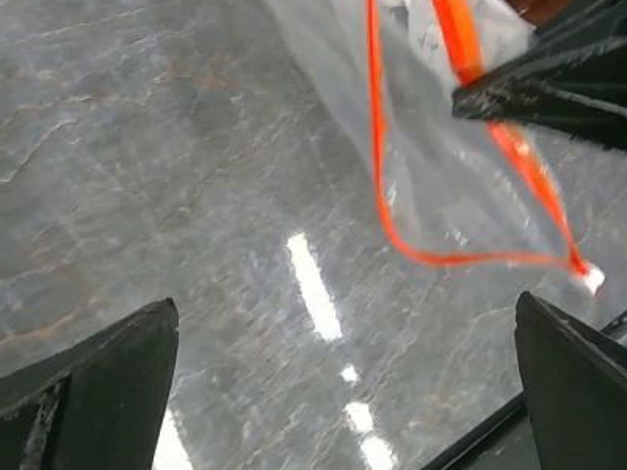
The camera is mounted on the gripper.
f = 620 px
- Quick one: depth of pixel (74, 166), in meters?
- 0.340 m
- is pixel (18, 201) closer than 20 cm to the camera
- no
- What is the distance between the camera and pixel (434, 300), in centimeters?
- 46.9 cm
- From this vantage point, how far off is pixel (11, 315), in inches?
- 12.1 in
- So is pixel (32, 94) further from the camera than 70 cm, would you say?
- no
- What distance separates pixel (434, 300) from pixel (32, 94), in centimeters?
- 30.5 cm
